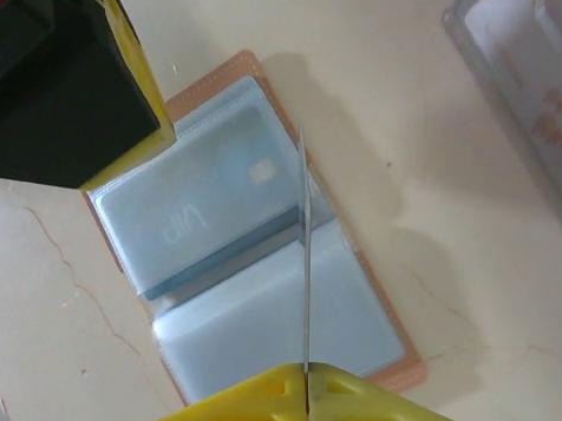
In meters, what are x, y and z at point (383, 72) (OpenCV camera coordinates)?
(0.043, -0.058, 0.194)

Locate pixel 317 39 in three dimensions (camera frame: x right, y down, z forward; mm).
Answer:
(16, -74, 202)

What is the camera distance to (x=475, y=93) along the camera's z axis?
184 millimetres

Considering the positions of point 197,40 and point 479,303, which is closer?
point 479,303

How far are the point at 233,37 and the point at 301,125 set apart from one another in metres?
0.053

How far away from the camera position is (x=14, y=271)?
9.55 inches

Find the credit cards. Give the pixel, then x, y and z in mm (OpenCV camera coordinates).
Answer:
(203, 221), at (-33, 5, 203)

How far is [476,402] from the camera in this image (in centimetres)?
18.0

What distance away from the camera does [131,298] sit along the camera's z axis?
22.4 cm

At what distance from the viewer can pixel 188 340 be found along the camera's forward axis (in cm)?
20.2

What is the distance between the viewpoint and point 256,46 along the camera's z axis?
0.210 metres

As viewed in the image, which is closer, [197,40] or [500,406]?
[500,406]

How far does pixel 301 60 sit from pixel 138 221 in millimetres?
101

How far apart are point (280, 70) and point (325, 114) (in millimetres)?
29

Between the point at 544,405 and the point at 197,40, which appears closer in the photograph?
the point at 544,405

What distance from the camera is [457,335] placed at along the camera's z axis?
18.3cm

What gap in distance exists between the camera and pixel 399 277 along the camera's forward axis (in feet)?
0.623

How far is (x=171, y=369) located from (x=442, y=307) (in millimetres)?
120
